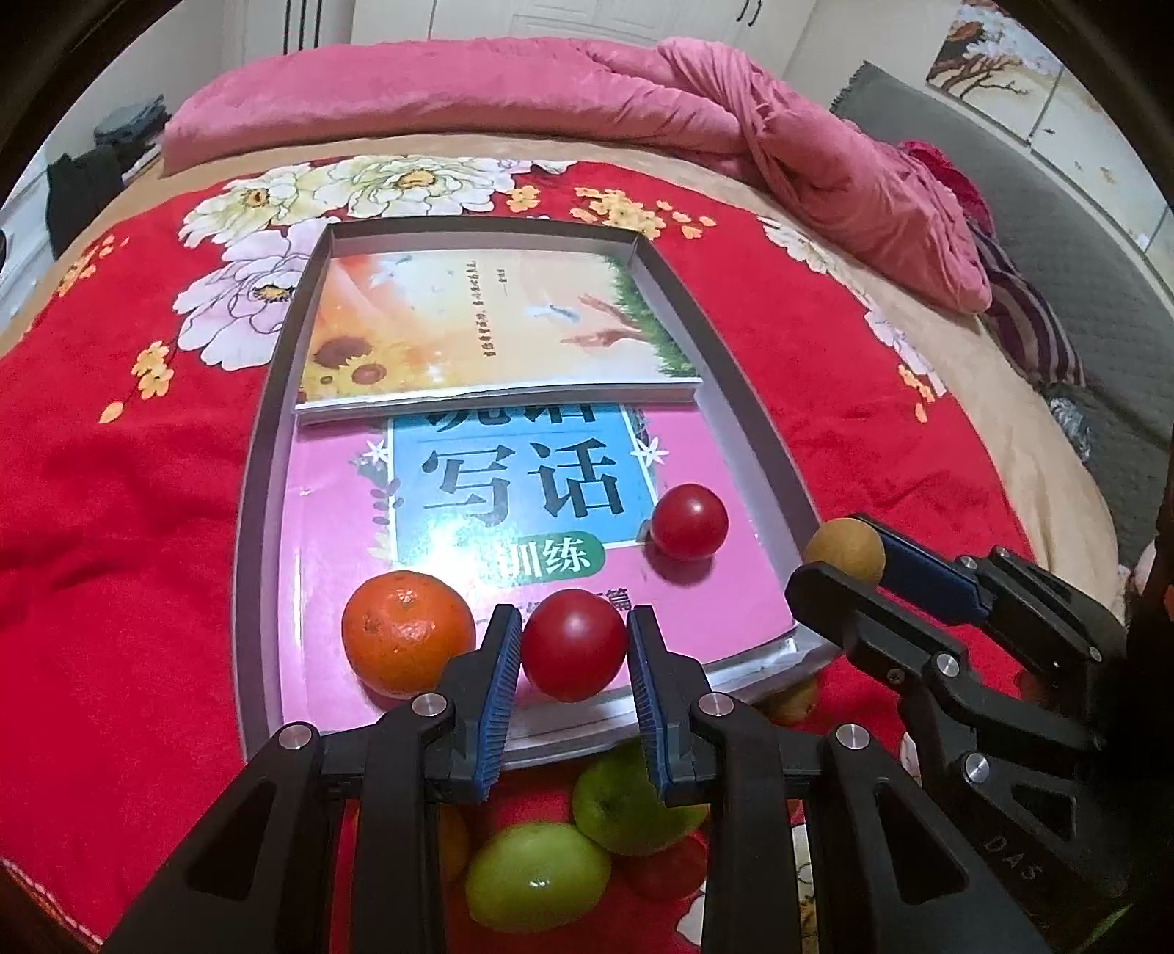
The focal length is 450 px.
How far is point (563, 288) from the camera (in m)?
0.259
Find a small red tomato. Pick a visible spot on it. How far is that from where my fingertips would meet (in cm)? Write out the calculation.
Where the fingertips would meet: at (577, 620), depth ~ 13.1 cm
Small red tomato: at (577, 637), depth ~ 11.0 cm
Ahead = object depth - fingertip depth = 11.0 - 13.1 = -2.1 cm
Right of the fingertips ~ 0.0 cm
Down from the fingertips ~ -0.1 cm
Distance = sqrt(ahead**2 + right**2 + down**2) = sqrt((-2.1)**2 + 0.0**2 + (-0.1)**2) = 2.1 cm
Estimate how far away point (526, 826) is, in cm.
11.5
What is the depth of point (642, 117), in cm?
48.0
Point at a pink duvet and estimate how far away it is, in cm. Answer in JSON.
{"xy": [808, 164], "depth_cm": 43.3}
